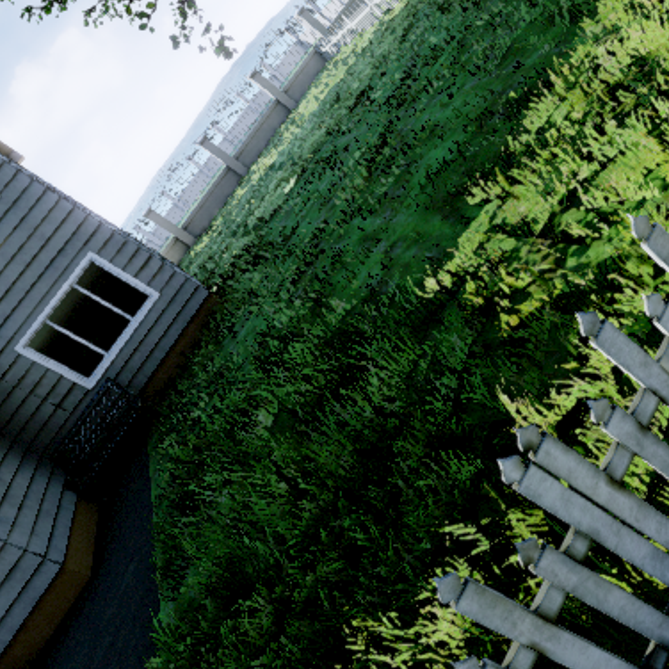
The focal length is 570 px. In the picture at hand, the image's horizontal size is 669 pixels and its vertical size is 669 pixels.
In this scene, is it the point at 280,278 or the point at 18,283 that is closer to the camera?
the point at 280,278

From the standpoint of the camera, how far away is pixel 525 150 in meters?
4.61

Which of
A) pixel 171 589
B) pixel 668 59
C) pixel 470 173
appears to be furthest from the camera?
pixel 171 589

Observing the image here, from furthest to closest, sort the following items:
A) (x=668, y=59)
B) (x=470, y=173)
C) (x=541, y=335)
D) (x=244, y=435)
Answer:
1. (x=244, y=435)
2. (x=470, y=173)
3. (x=668, y=59)
4. (x=541, y=335)

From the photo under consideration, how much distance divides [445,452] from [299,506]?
1.27m

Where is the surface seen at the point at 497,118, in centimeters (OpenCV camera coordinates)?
(170, -225, 551)

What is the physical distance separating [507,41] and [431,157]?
1743mm

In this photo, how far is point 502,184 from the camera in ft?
15.8

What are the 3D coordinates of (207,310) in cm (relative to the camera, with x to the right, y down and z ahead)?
(-236, -53, 1113)

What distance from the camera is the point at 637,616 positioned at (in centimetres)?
201

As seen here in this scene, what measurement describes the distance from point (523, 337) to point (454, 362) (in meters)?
0.52

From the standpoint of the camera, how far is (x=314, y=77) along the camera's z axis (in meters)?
22.2

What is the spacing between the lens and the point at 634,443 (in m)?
1.89

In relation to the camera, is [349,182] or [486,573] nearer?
[486,573]

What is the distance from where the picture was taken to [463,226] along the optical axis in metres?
5.00

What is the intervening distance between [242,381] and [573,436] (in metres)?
5.21

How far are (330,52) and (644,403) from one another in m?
22.8

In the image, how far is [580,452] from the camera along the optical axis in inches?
113

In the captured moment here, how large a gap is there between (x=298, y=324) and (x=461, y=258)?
265cm

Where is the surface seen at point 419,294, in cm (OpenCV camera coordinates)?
(75, -37, 487)

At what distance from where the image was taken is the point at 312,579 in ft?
13.2

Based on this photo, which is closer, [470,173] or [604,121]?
[604,121]

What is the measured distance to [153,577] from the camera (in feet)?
19.9
